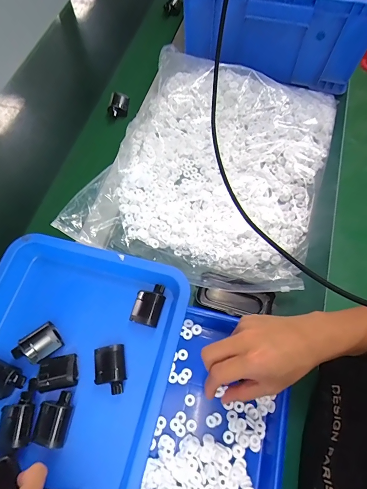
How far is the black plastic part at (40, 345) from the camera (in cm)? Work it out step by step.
Opposite edges: (14, 359), (57, 331)
Actual size ~ 6.5 cm
Size in the image = sqrt((57 - 14)**2 + (359 - 331)**2) = 51 px
Focal length ~ 300 px
Depth = focal length * actual size / size in the image = 300 * 6.5 / 51 = 38.2 cm
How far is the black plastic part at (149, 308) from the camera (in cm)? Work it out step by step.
Opposite edges: (156, 284), (143, 325)
Actual size ~ 5.8 cm
Size in the image = sqrt((156 - 143)**2 + (325 - 284)**2) = 43 px
Depth = focal length * actual size / size in the image = 300 * 5.8 / 43 = 40.5 cm
